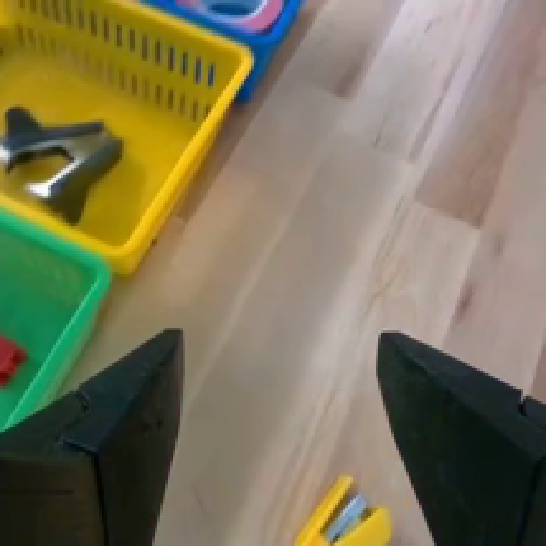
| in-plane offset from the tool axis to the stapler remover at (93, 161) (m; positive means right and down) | (-0.081, -0.027) |
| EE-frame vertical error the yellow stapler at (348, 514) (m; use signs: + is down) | 0.099 |
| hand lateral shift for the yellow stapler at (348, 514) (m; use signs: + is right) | 0.032 |
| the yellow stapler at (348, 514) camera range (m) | 0.193 |
